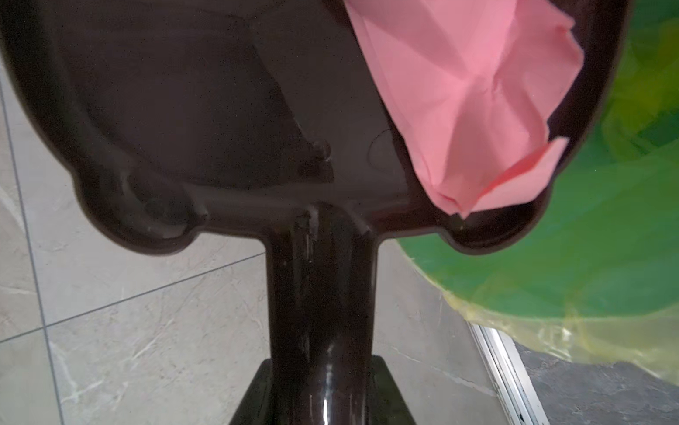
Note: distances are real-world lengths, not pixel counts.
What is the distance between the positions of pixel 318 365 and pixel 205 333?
258 mm

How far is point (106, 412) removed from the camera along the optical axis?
9.07 inches

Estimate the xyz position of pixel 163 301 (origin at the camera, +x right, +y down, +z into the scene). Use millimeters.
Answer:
(-169, 80, 273)

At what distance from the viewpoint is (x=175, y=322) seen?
0.898 feet

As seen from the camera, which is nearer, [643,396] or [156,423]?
[156,423]

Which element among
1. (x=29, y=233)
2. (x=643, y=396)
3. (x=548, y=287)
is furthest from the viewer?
(x=643, y=396)

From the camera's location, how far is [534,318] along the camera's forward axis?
0.092 metres

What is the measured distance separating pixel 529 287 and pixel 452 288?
0.024m

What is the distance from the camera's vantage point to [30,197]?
9.66 inches

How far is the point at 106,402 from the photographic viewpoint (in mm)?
232

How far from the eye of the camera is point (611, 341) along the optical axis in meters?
0.081

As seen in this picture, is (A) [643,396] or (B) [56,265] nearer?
(B) [56,265]

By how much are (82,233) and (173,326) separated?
0.115m

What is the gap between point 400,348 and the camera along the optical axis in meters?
0.402

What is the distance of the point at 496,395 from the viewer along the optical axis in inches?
18.30

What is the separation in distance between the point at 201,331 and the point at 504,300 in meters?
0.276

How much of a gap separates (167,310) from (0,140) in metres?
0.206

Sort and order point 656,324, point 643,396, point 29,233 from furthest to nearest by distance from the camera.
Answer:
point 643,396 → point 29,233 → point 656,324

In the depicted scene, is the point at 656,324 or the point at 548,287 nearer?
the point at 656,324

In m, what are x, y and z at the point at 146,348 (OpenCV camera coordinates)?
(-0.175, 0.114, 0.256)

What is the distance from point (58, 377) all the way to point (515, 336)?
12.47 inches

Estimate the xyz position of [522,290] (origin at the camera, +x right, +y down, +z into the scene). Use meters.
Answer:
(0.060, 0.024, 0.101)

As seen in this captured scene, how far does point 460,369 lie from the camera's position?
0.449 meters
